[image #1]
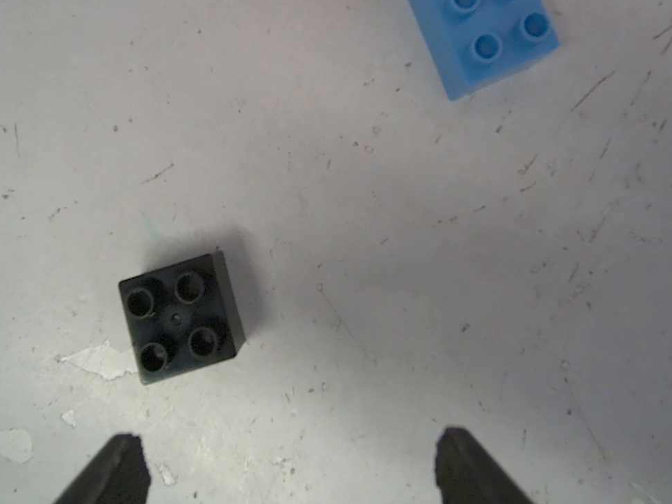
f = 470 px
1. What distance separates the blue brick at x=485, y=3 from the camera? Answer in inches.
5.9 inches
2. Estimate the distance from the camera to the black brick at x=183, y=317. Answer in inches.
5.9 inches
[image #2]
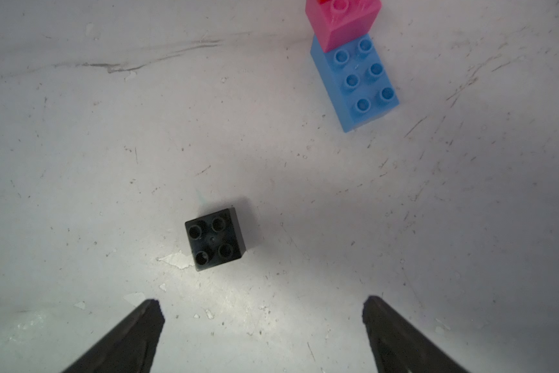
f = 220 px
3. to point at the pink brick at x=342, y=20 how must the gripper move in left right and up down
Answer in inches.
1.9 inches right, 4.4 inches up
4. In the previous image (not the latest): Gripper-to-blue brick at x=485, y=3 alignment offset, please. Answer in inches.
2.5 inches right, 2.8 inches up
